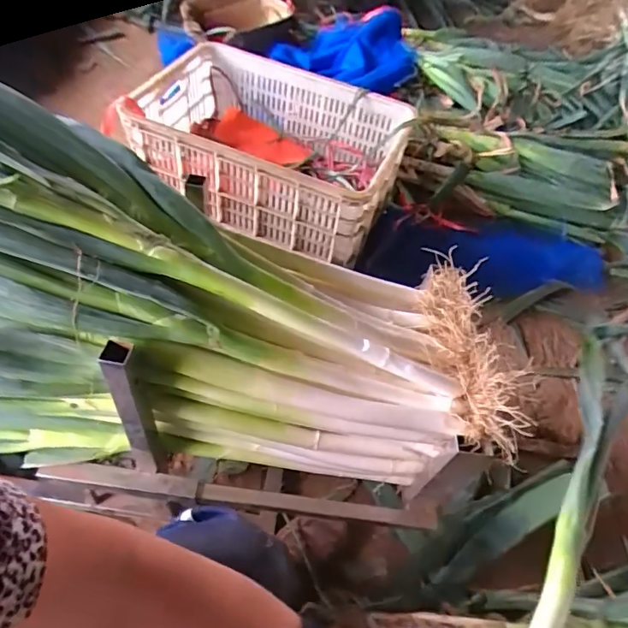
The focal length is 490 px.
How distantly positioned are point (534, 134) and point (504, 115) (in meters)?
0.147

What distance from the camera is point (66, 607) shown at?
26.2 cm

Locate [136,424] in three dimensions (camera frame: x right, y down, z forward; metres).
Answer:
(-0.190, 0.119, 0.525)

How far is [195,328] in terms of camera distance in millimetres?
488

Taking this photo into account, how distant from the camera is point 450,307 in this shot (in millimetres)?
647

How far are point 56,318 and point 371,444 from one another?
1.197ft

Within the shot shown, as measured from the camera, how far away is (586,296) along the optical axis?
111.8cm

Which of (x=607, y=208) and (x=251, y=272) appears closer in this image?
(x=251, y=272)

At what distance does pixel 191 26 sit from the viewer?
158.8 centimetres

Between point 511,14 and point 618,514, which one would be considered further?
point 511,14

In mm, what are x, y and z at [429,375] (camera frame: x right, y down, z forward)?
(134, 71, 568)

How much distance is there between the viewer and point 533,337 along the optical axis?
103.9 centimetres

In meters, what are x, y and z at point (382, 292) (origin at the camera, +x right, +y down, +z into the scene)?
(0.096, -0.031, 0.691)

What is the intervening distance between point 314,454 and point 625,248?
104.7 cm

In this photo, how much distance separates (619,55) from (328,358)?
1446 mm

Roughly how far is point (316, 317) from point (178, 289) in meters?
0.148

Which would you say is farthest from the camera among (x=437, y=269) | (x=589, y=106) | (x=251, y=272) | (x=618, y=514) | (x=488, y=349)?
(x=589, y=106)

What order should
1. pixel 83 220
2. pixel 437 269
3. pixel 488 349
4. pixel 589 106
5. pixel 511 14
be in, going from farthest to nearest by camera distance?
pixel 511 14 > pixel 589 106 > pixel 437 269 > pixel 488 349 > pixel 83 220

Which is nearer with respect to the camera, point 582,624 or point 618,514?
point 582,624

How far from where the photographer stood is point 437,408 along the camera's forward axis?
559 mm

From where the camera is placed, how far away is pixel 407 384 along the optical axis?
57.0 cm

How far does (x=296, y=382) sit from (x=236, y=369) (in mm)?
67

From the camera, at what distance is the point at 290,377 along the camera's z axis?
53.0cm
